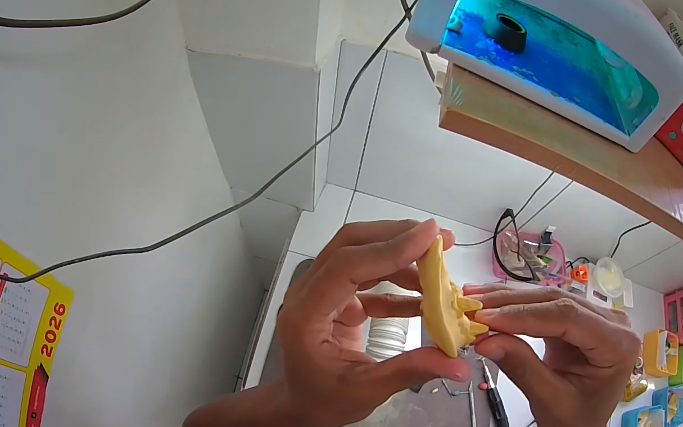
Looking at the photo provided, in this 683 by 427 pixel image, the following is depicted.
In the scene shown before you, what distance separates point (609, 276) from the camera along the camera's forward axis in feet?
2.094

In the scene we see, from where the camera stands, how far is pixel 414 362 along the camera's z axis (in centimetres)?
14.7

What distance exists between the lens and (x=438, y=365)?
138mm

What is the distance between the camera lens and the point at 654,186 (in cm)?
18.1

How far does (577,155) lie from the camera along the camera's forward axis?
17.8 cm

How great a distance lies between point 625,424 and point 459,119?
957 mm

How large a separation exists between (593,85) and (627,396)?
0.856m

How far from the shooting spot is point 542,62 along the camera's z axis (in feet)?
0.696

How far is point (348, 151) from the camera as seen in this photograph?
2.457 ft

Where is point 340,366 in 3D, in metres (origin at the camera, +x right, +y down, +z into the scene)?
(-0.002, 0.076, 0.161)

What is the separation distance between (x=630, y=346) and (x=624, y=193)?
0.115 m

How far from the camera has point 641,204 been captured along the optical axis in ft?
0.580

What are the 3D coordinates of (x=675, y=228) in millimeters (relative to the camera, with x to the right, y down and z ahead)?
(261, 2, 176)

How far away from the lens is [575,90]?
200 mm

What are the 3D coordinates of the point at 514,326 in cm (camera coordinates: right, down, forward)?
(8.0, 5.2, 14.0)
